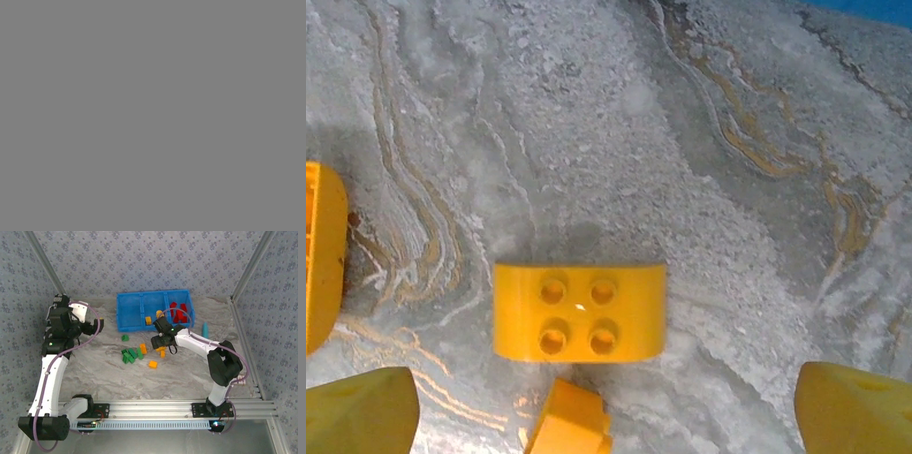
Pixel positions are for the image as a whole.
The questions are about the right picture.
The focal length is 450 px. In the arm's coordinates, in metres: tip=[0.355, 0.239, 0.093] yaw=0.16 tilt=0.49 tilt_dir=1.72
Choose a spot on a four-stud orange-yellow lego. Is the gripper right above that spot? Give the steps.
Four-stud orange-yellow lego: at (579, 309)
Where the gripper would land: (606, 333)
Error right in the image ≈ -0.008 m
Error up in the image ≈ 0.007 m
Image right, in the arm's axes = (cos(yaw), sin(yaw)) = (cos(0.16), sin(0.16)) = (0.987, 0.159)
Image up, in the arm's axes = (-sin(yaw), cos(yaw)) = (-0.159, 0.987)
Move = error right * image right + error up * image up = -0.008 * (0.987, 0.159) + 0.007 * (-0.159, 0.987) = (-0.009, 0.006) m
Goal = tip + move = (0.355, 0.239) + (-0.009, 0.006) = (0.346, 0.245) m
Length of the move = sqrt((-0.009)^2 + 0.006^2) = 0.011 m
Lined up (within 0.02 m)? 0.011 < 0.02, so yes
